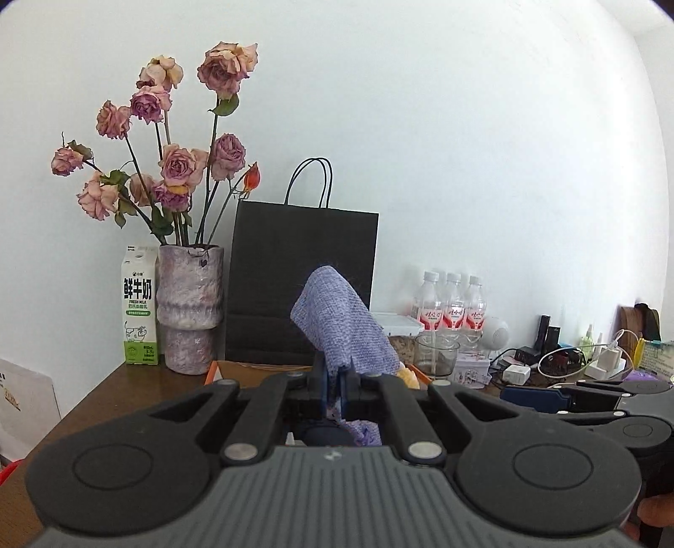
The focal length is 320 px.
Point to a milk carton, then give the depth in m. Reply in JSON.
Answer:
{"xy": [139, 308], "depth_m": 0.520}

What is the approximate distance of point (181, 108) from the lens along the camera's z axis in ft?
1.851

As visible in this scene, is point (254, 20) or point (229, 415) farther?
point (254, 20)

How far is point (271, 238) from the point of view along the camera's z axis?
536 mm

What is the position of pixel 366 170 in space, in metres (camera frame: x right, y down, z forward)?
(0.071, -0.241, 0.646)

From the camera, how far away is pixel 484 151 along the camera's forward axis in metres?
0.680

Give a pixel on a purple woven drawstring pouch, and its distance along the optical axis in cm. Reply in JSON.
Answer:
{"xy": [341, 325], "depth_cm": 14.2}

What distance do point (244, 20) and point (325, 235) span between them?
1.976ft

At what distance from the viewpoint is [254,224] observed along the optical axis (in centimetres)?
52.9

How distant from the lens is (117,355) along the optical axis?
612 mm

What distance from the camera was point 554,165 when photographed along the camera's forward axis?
2.358 feet

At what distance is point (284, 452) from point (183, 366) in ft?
1.840

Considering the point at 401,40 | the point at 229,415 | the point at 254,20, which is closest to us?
the point at 229,415

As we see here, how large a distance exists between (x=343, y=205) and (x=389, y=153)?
0.527 feet

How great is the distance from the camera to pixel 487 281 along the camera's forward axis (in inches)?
28.45

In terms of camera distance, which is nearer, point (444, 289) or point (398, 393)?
point (398, 393)

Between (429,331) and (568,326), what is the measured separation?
578 millimetres

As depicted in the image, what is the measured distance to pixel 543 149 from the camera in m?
0.707

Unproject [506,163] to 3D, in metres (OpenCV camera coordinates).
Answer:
(0.453, -0.311, 0.693)
